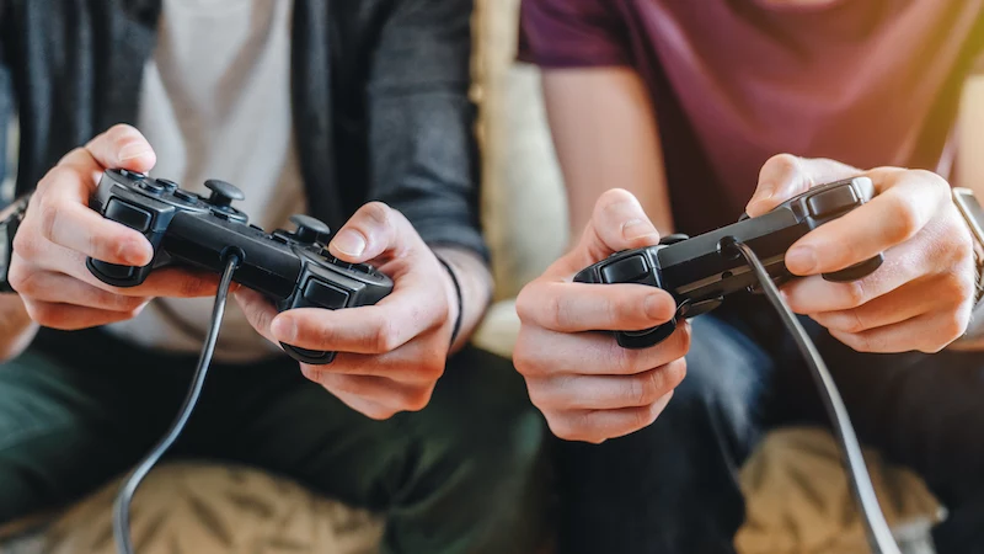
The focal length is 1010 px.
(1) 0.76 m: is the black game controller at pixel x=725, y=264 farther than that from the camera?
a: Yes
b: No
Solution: b
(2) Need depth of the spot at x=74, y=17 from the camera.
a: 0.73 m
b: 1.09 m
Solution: a
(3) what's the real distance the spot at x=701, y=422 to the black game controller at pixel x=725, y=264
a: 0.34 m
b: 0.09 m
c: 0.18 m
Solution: c
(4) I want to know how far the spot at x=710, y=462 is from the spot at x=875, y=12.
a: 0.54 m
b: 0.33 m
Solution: b
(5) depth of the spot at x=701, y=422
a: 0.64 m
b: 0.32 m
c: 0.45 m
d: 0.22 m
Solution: a
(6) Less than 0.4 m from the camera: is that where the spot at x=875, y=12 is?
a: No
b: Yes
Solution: a
